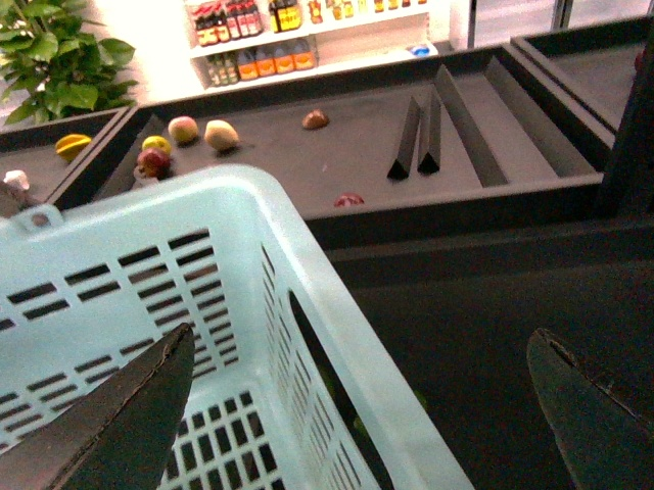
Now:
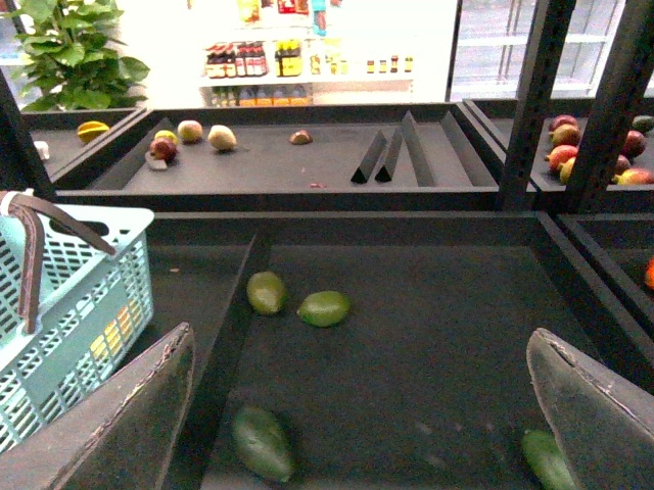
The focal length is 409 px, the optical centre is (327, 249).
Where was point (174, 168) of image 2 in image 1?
[169, 186]
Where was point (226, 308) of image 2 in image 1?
hidden
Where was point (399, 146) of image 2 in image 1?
[438, 115]
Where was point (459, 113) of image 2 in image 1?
[508, 59]
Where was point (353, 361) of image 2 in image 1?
out of view
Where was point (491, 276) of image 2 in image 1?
[614, 319]
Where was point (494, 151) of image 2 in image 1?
[576, 115]
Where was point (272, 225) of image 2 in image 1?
hidden
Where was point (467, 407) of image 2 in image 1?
out of view
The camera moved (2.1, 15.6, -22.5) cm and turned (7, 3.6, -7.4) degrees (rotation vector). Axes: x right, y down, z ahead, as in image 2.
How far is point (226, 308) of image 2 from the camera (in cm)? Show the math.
Match in image 1: hidden, so can't triangulate
Depth by eye ≈ 61.7 cm
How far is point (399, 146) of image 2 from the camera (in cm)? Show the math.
Match in image 1: (438, 115)
Lens distortion: small
Without the rotation = (438, 115) rotated by (-7, -3.6, 7.4) degrees = (420, 183)
Shift in y = 183 - 146 = 37 px
Pixels from centre = 183 - 249 = -66 px
Depth = (focal length × move down - pixels from centre × move ahead) / shift = (409 × 15.6 - (-66) × (-22.5)) / 37 = (6380.4 - 1485) / 37 = 4895.4 / 37 = 132.3 cm
